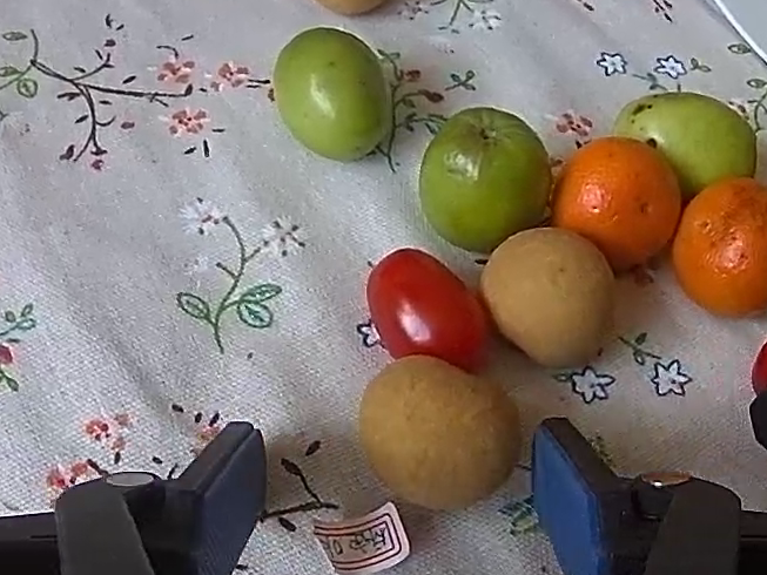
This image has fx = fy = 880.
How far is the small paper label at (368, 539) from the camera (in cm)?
16.4
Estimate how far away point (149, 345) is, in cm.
18.0
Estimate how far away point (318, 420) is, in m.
0.173
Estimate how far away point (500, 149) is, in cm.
18.5
